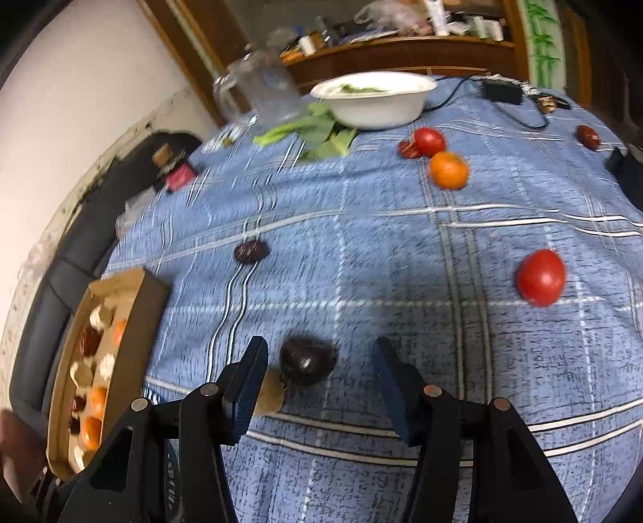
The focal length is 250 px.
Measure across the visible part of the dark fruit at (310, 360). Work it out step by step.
Real span ≈ 2.9 cm
Edges: (280, 360), (336, 360)
Apparent span = 336 − 280 = 56 px
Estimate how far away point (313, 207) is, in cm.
20.1
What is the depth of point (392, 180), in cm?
19.1
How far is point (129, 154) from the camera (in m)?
0.858
